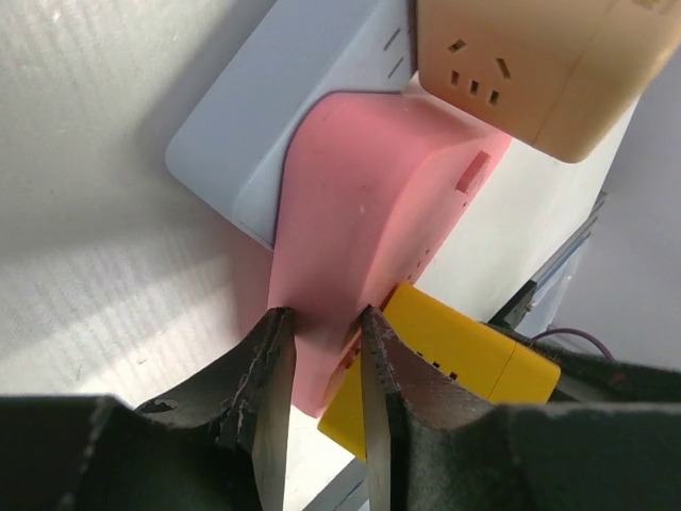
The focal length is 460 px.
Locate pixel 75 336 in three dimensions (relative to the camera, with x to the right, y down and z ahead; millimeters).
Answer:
(-73, 22, 125)

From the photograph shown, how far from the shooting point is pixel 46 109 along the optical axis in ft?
0.310

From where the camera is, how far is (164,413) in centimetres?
6.8

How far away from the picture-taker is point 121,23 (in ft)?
0.315

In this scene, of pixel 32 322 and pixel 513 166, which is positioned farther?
pixel 513 166

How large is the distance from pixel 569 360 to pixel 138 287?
0.220 metres

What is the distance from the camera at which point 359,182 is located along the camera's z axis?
106 millimetres

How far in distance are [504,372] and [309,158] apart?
0.306ft

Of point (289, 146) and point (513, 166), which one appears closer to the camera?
point (289, 146)

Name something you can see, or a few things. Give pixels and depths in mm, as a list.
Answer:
- pale blue-grey block (277, 118): 109 mm
- beige block (544, 64): 106 mm
- plug (448, 357): 148 mm
- pink socket (372, 203): 107 mm

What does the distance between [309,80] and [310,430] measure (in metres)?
0.198

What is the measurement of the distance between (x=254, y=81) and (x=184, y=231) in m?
0.048

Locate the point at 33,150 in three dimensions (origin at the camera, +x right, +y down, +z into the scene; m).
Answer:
(-0.066, -0.022, 0.096)

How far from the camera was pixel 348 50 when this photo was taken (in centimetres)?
10.9

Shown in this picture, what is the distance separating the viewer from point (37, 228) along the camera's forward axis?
0.343ft

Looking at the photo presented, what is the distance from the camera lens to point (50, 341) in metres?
0.120

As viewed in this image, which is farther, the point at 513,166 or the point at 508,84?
the point at 513,166

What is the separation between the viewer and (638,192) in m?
0.582
